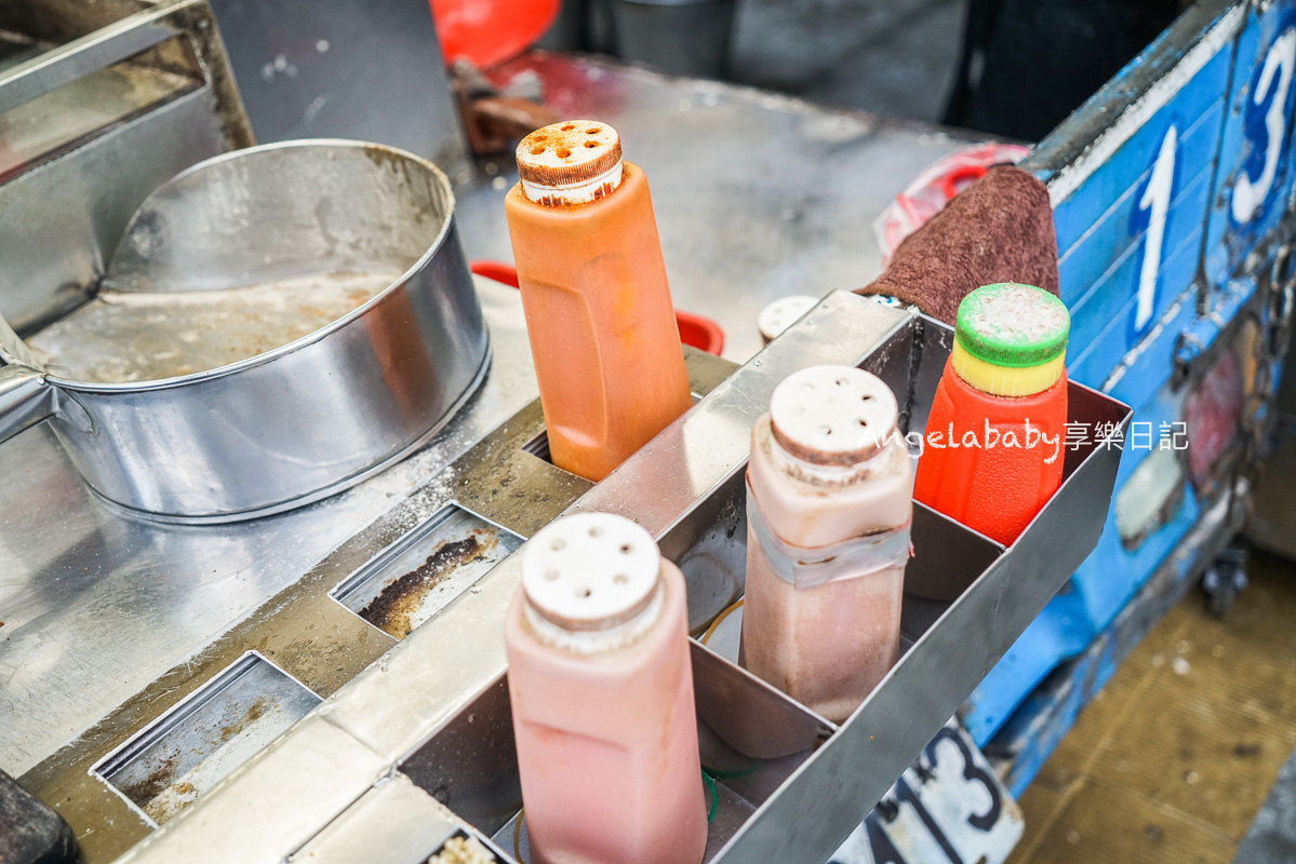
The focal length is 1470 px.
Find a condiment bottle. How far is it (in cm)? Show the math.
Pixel: (595, 297)
Endpoints: (569, 121), (618, 462)
Span in pixels = sqrt((618 - 569)**2 + (462 - 121)**2) = 345 px
Real span ~ 17.0 cm
Depth = focal length * real span / span in pixels = 1470 * 17.0 / 345 = 72.4 cm
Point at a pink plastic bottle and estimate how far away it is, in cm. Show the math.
Pixel: (827, 538)
Endpoints: (819, 712), (834, 367)
Span in pixels = sqrt((834 - 819)**2 + (712 - 367)**2) = 345 px
Real span ~ 14.0 cm
Depth = focal length * real span / span in pixels = 1470 * 14.0 / 345 = 59.7 cm
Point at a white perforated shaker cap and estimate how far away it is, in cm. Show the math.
Pixel: (591, 571)
Endpoints: (522, 580), (659, 563)
Span in pixels = sqrt((659 - 522)**2 + (580 - 563)**2) = 138 px
Real span ~ 5.0 cm
Depth = focal length * real span / span in pixels = 1470 * 5.0 / 138 = 53.3 cm
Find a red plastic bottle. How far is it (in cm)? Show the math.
Pixel: (1000, 413)
Endpoints: (978, 528), (1020, 285)
Span in pixels = sqrt((1020 - 978)**2 + (528 - 285)**2) = 247 px
Real span ~ 11.2 cm
Depth = focal length * real span / span in pixels = 1470 * 11.2 / 247 = 66.7 cm
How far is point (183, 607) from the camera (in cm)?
78.7
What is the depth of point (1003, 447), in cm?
66.3
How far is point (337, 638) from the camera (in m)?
0.744
